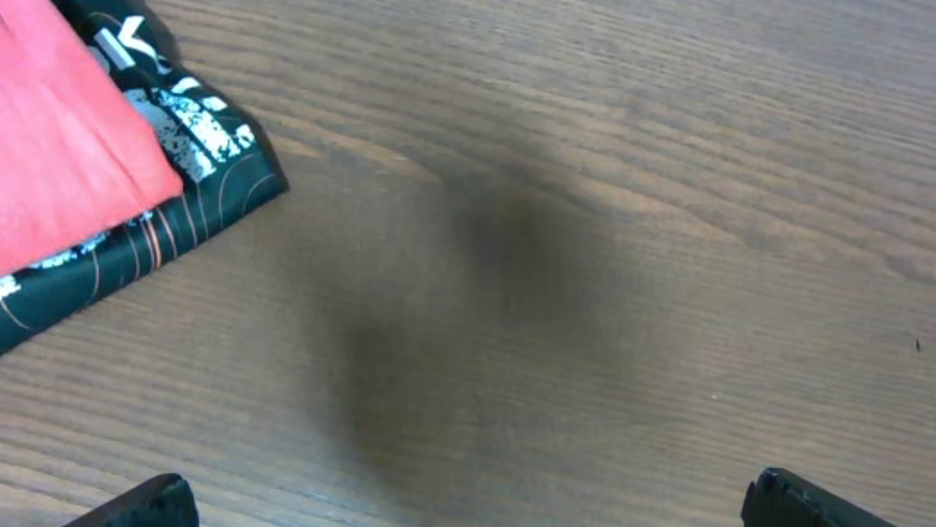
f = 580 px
You point straight at the red garment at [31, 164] after moving 158 millimeters to the left and 24 millimeters up.
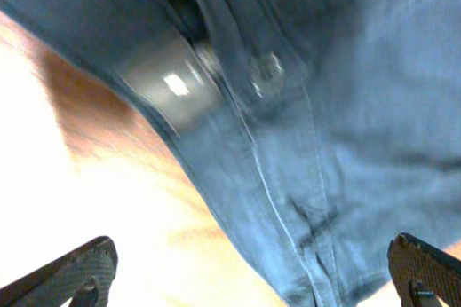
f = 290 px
You point straight at the button at [266, 68] after moving 7 millimeters to the right and 42 millimeters up.
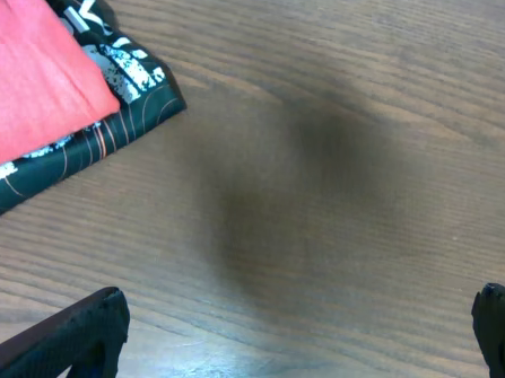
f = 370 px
You point straight at the red garment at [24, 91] after moving 158 millimeters to the left and 24 millimeters up.
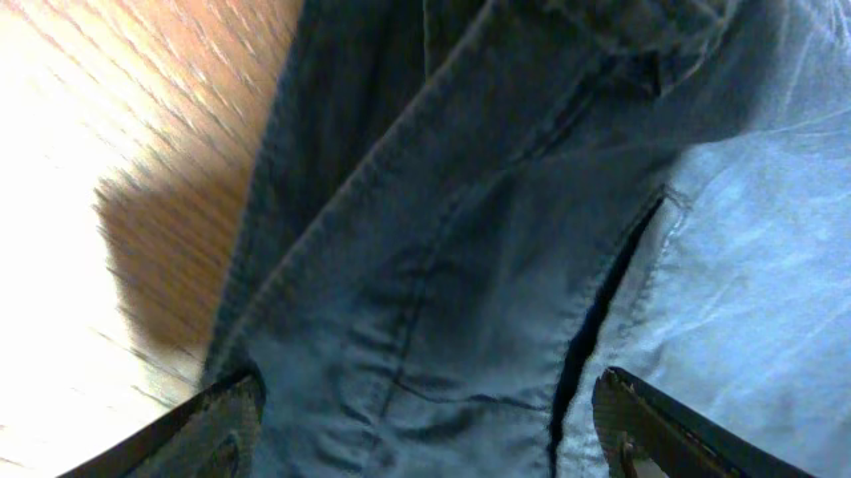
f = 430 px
You point straight at the denim after moving 23 millimeters to the right and 46 millimeters up.
